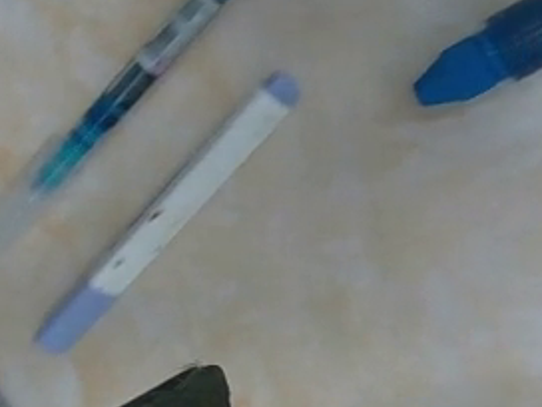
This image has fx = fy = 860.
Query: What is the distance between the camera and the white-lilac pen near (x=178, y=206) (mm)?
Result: Somewhere near 288 millimetres.
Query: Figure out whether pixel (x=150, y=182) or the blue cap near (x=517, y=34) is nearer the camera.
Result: Going with the blue cap near (x=517, y=34).
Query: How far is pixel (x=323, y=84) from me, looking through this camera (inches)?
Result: 11.0 inches.
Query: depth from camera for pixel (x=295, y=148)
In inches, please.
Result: It's 11.1 inches away.
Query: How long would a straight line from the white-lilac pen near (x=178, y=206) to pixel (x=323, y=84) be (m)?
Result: My estimate is 0.060 metres.
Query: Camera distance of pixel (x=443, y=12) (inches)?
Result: Maybe 10.4 inches.
